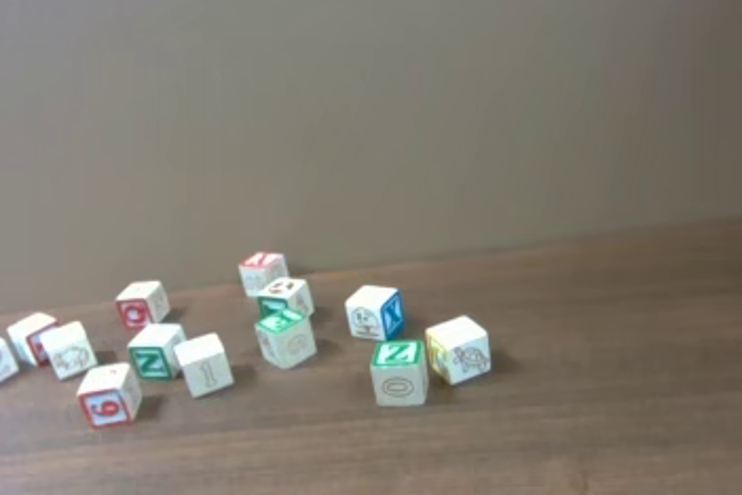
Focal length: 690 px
Ignore everything else; how wide is the green-faced cube at x=398, y=369 (cm)? Leave out the unit. 3.3
Taking depth into account, what's the distance between the green-faced cube at x=398, y=369 and the baseball cube at x=106, y=394 (cm)? Leave out the unit. 19.6
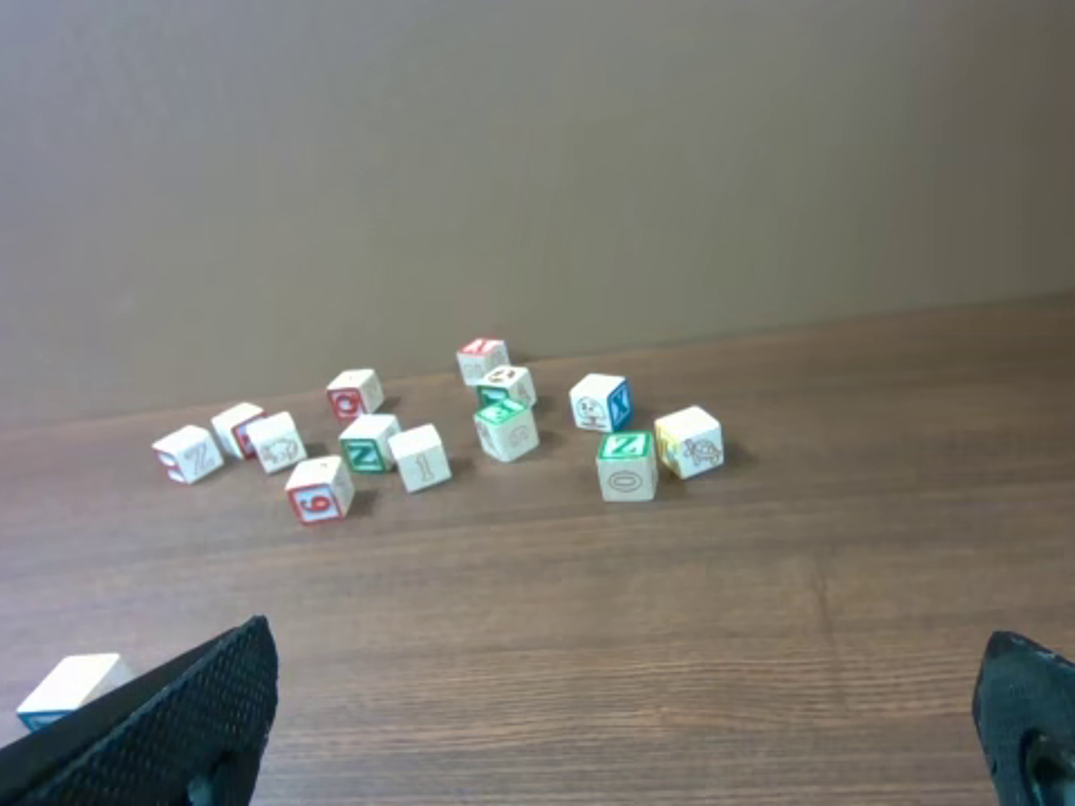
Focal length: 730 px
Taking depth into account, what's the distance between the baseball cube at x=417, y=448 and the green-faced cube at x=625, y=460 (cm)? Leave out the unit. 14.3
